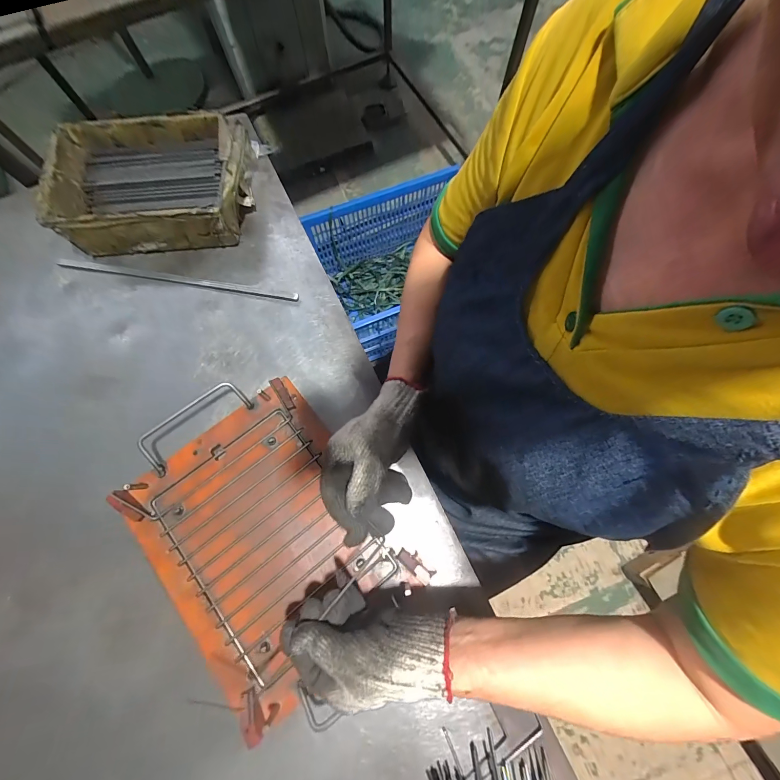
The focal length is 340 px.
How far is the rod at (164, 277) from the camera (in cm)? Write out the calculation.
Edge pixels: (57, 262), (299, 298)
Physical size ~ 35.6 cm
Apparent size = sqrt((299 - 57)**2 + (298 - 262)**2) = 245 px
Depth = focal length * physical size / apparent size = 340 * 35.6 / 245 = 49.4 cm
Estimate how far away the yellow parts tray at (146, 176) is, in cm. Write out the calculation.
Edge pixels: (36, 194), (252, 176)
Physical size ~ 31.2 cm
Apparent size = sqrt((252 - 36)**2 + (194 - 176)**2) = 217 px
Depth = focal length * physical size / apparent size = 340 * 31.2 / 217 = 48.9 cm
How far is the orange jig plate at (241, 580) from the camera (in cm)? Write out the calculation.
Edge pixels: (129, 483), (291, 711)
Physical size ~ 33.0 cm
Apparent size = sqrt((291 - 129)**2 + (711 - 483)**2) = 280 px
Depth = focal length * physical size / apparent size = 340 * 33.0 / 280 = 40.1 cm
